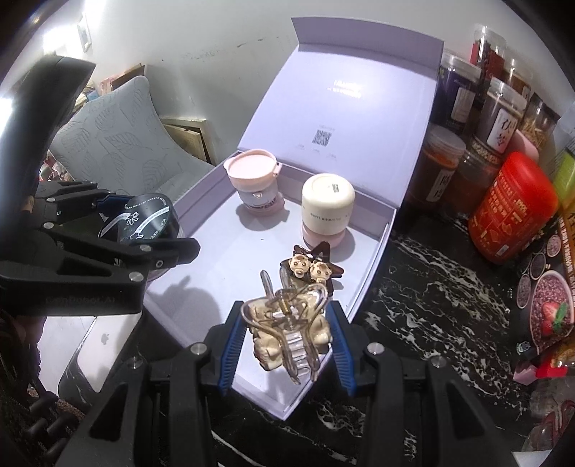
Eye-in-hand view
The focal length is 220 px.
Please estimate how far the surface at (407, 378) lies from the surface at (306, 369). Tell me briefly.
Looks like 2.1in.

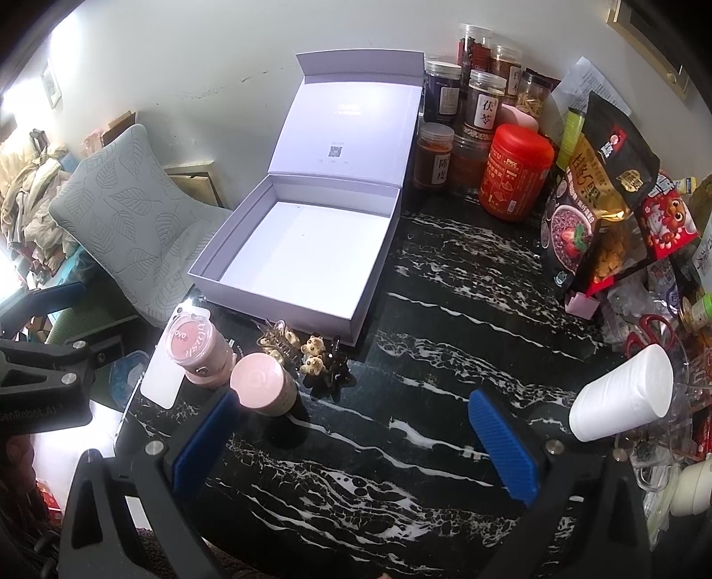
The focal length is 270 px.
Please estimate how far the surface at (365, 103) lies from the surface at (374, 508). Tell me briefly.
Looks like 17.8in.

